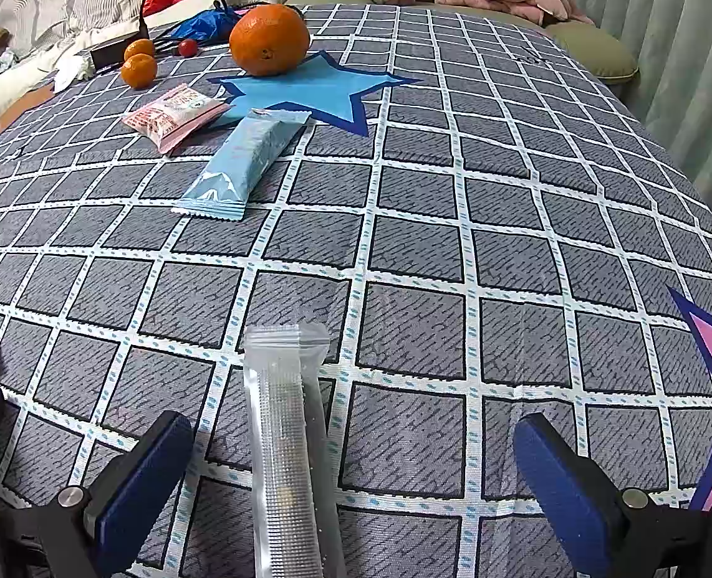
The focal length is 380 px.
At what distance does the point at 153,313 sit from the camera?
0.440 feet

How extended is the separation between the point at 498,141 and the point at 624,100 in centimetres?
103.0

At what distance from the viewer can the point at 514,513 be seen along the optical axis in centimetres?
9.2

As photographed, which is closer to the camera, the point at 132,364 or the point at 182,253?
the point at 132,364

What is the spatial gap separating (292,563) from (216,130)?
0.231 m

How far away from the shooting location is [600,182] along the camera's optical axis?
0.191 meters

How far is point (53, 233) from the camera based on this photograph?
0.165m

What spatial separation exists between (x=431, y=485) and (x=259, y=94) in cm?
26.6

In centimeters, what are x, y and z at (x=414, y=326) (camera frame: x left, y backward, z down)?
(-2.0, -13.1, 1.3)

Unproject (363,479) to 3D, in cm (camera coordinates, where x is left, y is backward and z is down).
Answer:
(-0.2, -10.0, 5.4)

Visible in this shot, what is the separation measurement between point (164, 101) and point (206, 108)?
0.132 ft

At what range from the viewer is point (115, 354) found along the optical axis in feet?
0.403

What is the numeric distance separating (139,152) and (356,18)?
348mm

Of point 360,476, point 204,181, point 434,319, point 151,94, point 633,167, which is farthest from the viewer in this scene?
point 151,94

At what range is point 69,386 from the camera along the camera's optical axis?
11.3 centimetres

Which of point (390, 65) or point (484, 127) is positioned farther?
point (390, 65)

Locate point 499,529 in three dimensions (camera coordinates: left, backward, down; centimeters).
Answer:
(-4.2, -9.0, 6.9)

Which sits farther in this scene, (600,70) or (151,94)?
(600,70)

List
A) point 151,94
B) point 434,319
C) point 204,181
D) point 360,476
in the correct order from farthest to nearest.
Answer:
point 151,94, point 204,181, point 434,319, point 360,476

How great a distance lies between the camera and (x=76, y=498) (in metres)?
0.058

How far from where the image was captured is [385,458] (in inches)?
4.10

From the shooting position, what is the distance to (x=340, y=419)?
111mm
